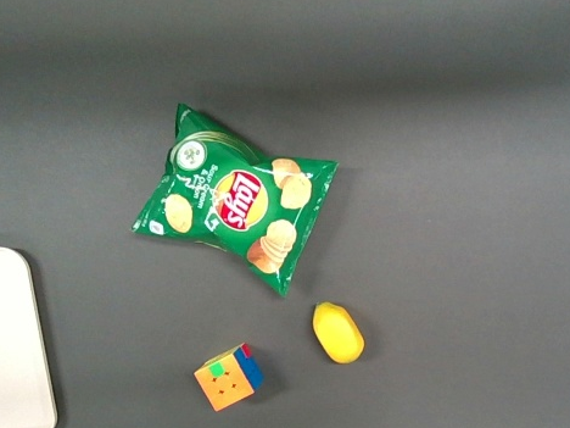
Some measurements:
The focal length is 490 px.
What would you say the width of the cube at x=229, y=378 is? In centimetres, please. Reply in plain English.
The real-world width of the cube at x=229, y=378 is close to 6.9 cm.
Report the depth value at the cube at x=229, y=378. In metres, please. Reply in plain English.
The estimated depth of the cube at x=229, y=378 from the camera is 0.561 m.
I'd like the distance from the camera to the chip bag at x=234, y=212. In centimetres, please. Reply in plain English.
The chip bag at x=234, y=212 lies at roughly 52.7 cm from the camera.
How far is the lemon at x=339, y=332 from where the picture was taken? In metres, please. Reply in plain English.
The lemon at x=339, y=332 appears at a camera distance of 0.562 m.
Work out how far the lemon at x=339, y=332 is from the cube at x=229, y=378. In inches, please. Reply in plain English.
Measured in 3D, the distance from the lemon at x=339, y=332 to the cube at x=229, y=378 is 5.4 in.
